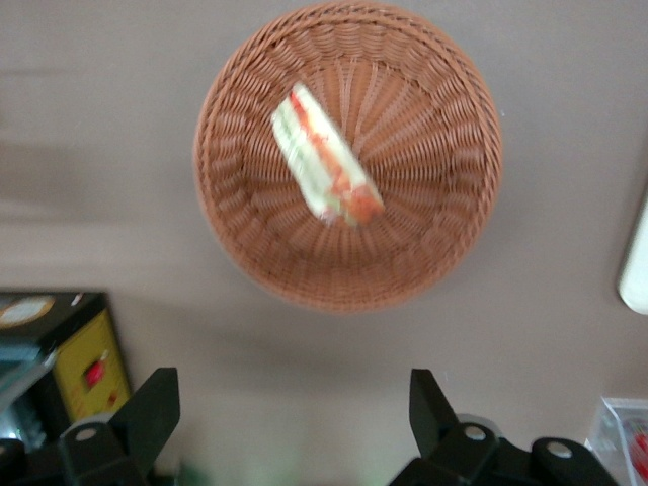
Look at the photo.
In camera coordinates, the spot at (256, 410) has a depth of 0.56 meters.
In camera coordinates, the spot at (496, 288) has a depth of 0.46 meters.
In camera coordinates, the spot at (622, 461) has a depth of 0.50 meters.
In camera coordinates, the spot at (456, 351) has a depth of 0.50 meters.
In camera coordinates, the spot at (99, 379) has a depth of 0.49 meters.
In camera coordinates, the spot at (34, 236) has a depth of 0.49 meters.
